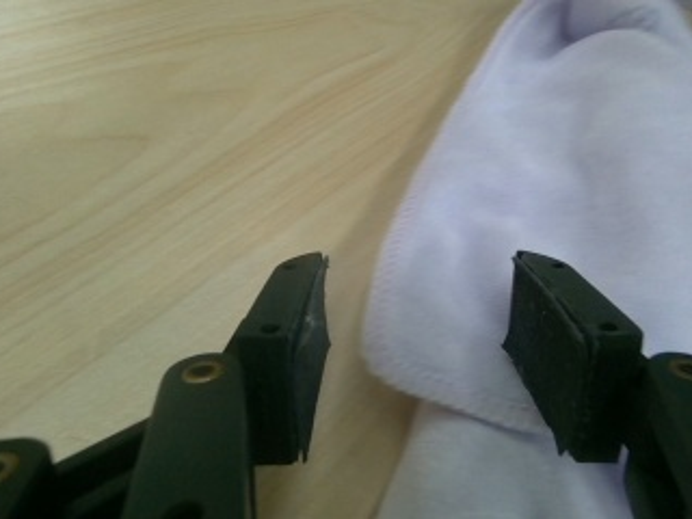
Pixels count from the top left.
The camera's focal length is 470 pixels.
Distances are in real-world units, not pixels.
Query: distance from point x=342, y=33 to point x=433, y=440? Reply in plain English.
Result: Measured in 3D, the distance from point x=342, y=33 to point x=433, y=440 is 17.4cm.
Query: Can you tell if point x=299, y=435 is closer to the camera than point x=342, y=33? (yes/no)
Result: Yes
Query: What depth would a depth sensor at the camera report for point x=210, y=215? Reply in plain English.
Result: The depth of point x=210, y=215 is 13.9cm.
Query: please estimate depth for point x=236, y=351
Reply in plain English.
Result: In this image, the depth of point x=236, y=351 is roughly 7.3cm.
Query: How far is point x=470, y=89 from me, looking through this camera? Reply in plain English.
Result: The estimated depth of point x=470, y=89 from the camera is 18.7cm.
